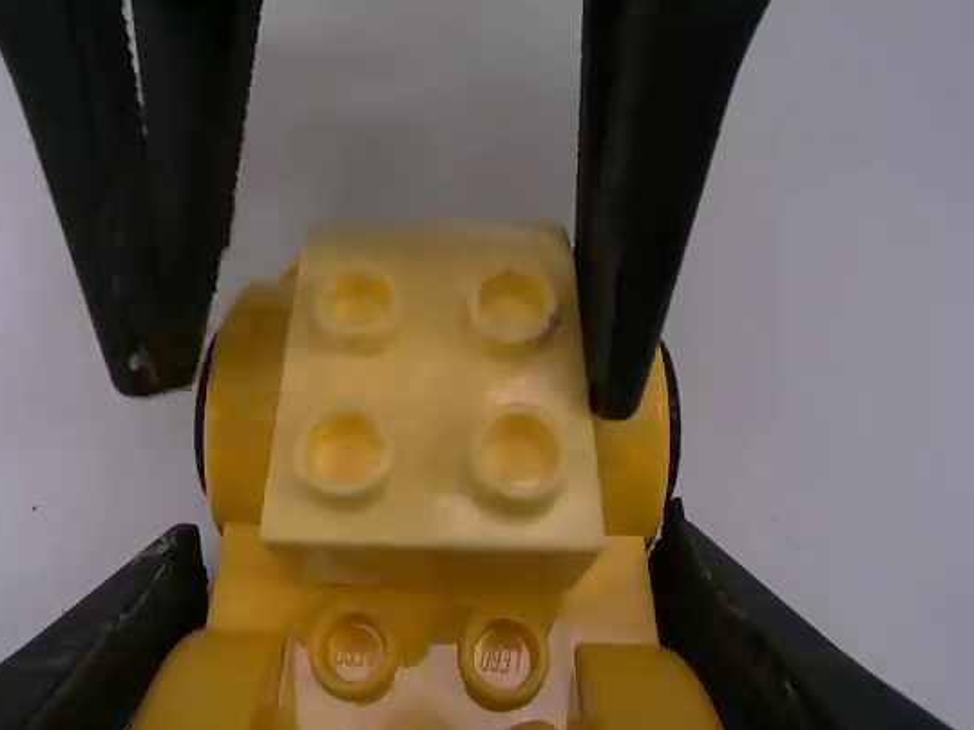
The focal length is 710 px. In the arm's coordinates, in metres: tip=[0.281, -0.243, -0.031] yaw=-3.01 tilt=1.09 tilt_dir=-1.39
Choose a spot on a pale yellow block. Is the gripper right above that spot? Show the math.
Pale yellow block: at (431, 480)
Where the gripper would land: (413, 567)
Offset right in the image ≈ 0.004 m
Offset up in the image ≈ -0.002 m
Image right, in the arm's axes = (cos(yaw), sin(yaw)) = (cos(-3.01), sin(-3.01)) = (-0.991, -0.131)
Image up, in the arm's axes = (-sin(yaw), cos(yaw)) = (0.131, -0.991)
Move = offset right × image right + offset up × image up = 0.004 × (-0.991, -0.131) + (-0.002) × (0.131, -0.991) = (-0.004, 0.001) m
New position = tip + move = (0.281, -0.243) + (-0.004, 0.001) = (0.277, -0.242) m
Length of the move = √((-0.004)² + 0.001²) = 0.004 m
Lined up (within 0.02 m)? 0.004 < 0.02, so yes
